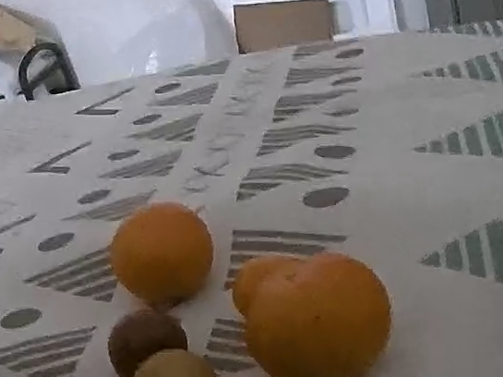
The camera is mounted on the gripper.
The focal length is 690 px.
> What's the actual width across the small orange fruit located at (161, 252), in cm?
around 3.6 centimetres
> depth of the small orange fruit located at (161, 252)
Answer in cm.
around 24.2 centimetres
